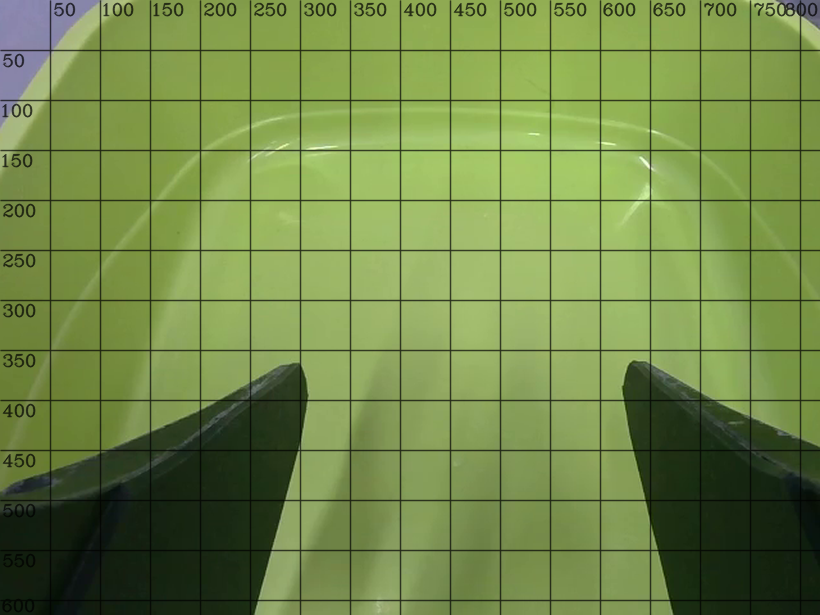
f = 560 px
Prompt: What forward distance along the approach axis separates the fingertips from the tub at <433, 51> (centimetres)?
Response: 15.8 cm

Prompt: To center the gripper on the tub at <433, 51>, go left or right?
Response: Left

